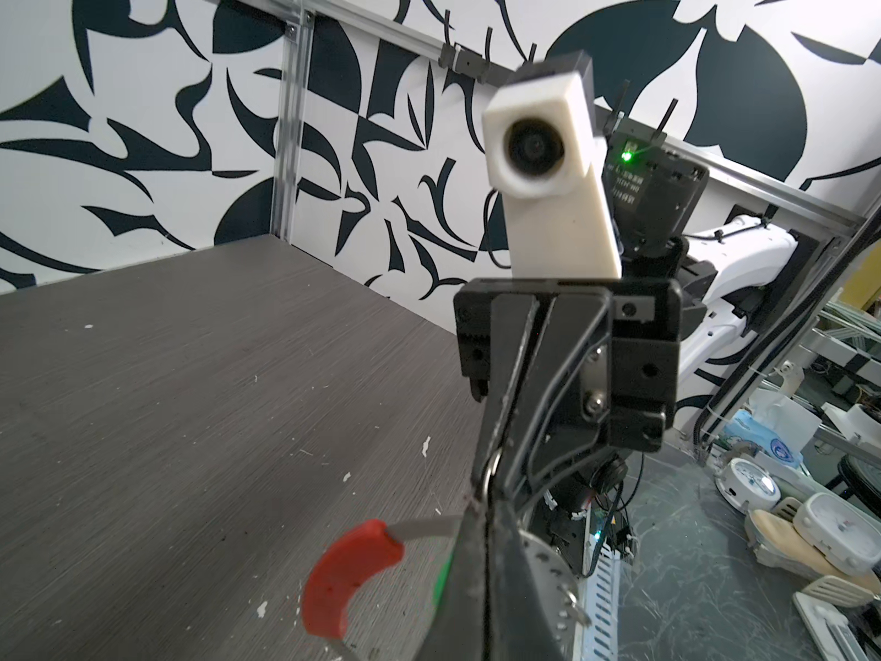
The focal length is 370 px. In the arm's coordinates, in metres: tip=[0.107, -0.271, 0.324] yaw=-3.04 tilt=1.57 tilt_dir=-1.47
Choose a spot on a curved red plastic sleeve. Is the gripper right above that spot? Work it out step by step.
Curved red plastic sleeve: at (363, 552)
Going straight down, the gripper lands: below the image
Offset right in the image ≈ -0.027 m
Offset up in the image ≈ 0.012 m
Image right, in the arm's axes = (cos(yaw), sin(yaw)) = (cos(-3.04), sin(-3.04)) = (-0.995, -0.101)
Image up, in the arm's axes = (-sin(yaw), cos(yaw)) = (0.101, -0.995)
Move = offset right × image right + offset up × image up = -0.027 × (-0.995, -0.101) + 0.012 × (0.101, -0.995) = (0.028, -0.009) m
Target = tip + move = (0.107, -0.271) + (0.028, -0.009) = (0.135, -0.280) m
Distance to move = √(0.028² + (-0.009)²) = 0.029 m
Lined up (within 0.02 m)? 0.029 ≥ 0.02, so no
